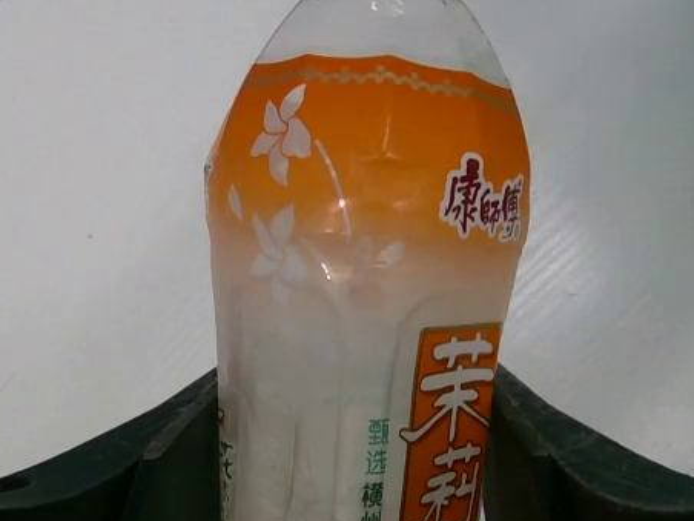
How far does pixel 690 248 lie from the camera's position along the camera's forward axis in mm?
276

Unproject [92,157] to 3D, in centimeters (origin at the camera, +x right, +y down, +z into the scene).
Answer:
(-13.5, -5.4, 33.3)

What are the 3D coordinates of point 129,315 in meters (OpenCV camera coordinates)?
(-0.110, 0.028, 0.309)

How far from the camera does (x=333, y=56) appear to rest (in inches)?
4.01

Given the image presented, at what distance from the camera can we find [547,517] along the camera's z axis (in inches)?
2.88

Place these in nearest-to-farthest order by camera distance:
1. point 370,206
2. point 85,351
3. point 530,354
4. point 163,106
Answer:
point 370,206 → point 530,354 → point 85,351 → point 163,106

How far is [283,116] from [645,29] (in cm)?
27.7

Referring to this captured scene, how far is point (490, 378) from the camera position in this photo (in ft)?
0.354

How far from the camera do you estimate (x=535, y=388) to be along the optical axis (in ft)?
0.893

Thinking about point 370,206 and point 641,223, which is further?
point 641,223

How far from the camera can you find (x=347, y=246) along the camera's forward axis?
0.095 metres

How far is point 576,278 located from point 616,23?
0.136m

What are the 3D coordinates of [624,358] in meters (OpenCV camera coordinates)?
(0.129, 0.046, 0.269)

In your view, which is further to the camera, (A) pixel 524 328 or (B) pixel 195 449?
(A) pixel 524 328

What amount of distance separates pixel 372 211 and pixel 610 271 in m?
0.222

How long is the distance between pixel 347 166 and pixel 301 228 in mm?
12

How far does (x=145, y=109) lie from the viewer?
13.19 inches

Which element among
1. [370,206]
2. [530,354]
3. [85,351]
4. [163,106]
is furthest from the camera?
[163,106]

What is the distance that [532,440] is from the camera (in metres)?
0.088

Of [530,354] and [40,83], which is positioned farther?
[40,83]

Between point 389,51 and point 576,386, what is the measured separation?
0.708ft

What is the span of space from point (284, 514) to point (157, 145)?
26.4 centimetres

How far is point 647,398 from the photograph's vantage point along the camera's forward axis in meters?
0.263
